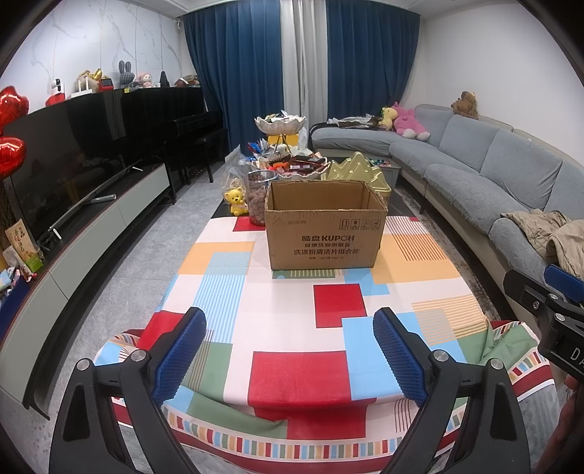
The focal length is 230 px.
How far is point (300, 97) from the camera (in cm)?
229.2
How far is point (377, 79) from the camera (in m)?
2.099
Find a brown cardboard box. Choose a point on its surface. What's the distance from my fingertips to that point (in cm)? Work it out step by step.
Where the fingertips would meet: pixel (289, 306), depth ≈ 13.1 cm
Brown cardboard box: pixel (319, 224), depth ≈ 41.3 cm
Forward = object depth − fingertip depth = 41.3 − 13.1 = 28.2 cm
Right of the fingertips ≈ 5.6 cm
Down from the fingertips ≈ -7.8 cm
Distance = √(forward² + right² + down²) = √(28.2² + 5.6² + (-7.8)²) = 29.8 cm
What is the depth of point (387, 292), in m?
0.427
